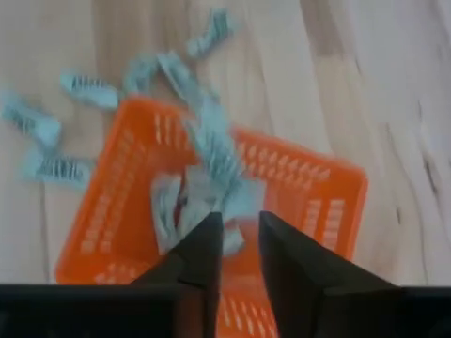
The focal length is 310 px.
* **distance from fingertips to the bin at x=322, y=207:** 5 inches
